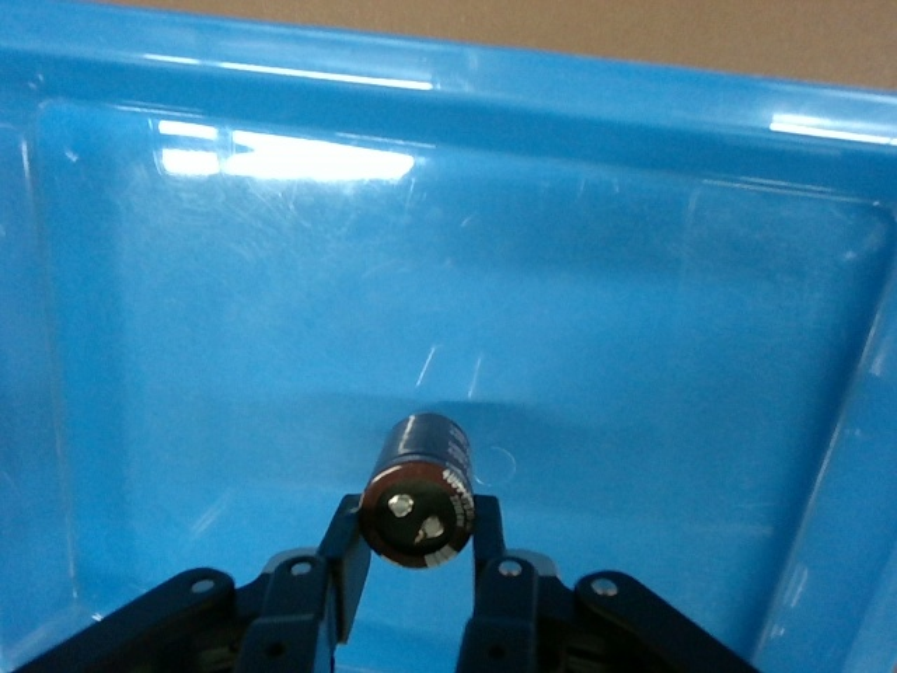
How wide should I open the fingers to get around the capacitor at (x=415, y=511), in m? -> About 0.029 metres
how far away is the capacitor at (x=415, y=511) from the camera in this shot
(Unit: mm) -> About 147 millimetres
